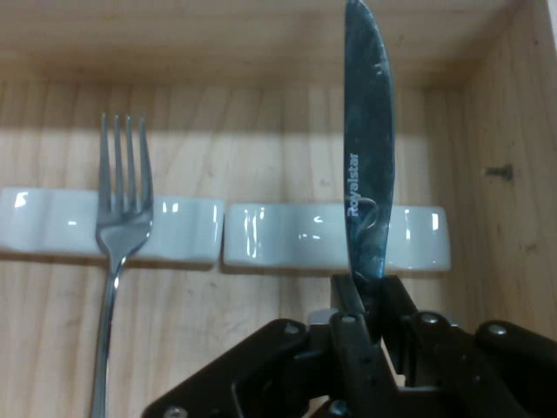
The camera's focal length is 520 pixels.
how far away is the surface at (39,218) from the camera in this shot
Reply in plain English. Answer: Roughly 25.1 cm from the viewpoint.
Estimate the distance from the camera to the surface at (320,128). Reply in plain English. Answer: Depth: 28.2 cm.
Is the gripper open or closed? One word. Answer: Closed
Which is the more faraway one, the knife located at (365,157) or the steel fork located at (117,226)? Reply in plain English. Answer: It's the steel fork.
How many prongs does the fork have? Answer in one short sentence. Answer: The fork has four prongs.
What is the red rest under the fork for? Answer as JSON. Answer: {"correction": "The rest under the fork is white, not red."}
